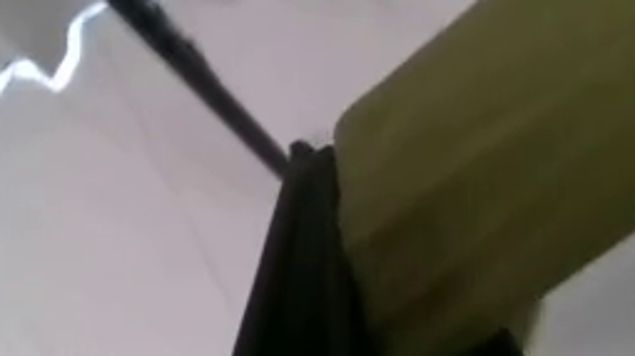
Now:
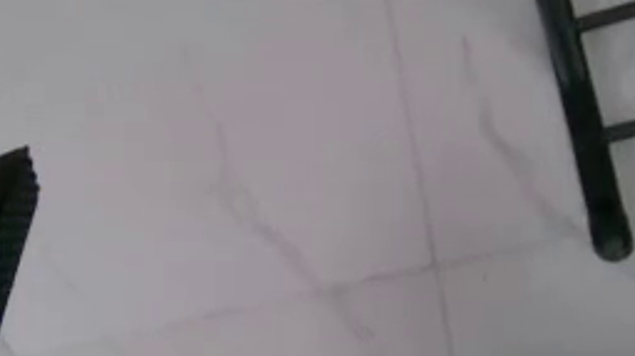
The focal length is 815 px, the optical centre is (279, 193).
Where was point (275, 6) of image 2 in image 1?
[98, 258]
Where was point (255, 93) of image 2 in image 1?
[100, 339]
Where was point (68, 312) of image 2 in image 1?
out of view
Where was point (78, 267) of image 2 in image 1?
out of view
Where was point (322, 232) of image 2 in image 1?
out of view
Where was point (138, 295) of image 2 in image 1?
out of view
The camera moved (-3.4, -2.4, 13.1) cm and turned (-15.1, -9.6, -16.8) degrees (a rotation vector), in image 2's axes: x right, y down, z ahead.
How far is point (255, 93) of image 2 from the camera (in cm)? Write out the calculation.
Match in image 1: (100, 339)
Lens distortion: small
Without the rotation = (100, 339) rotated by (15.1, 9.6, 16.8) degrees = (236, 88)
Parallax in x = 236 - 255 = -19 px
Pixels from centre = 236 - 279 = -43 px
Depth = (focal length × move right - pixels from centre × move ahead) / parallax = (815 × (-3.4) - (-43) × 13.1) / (-19) = (-2771 - (-563.3)) / (-19) = -2207.7 / (-19) = 116.2 cm
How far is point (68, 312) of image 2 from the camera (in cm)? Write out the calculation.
Match in image 1: out of view, so can't triangulate
Depth ≈ 117.4 cm
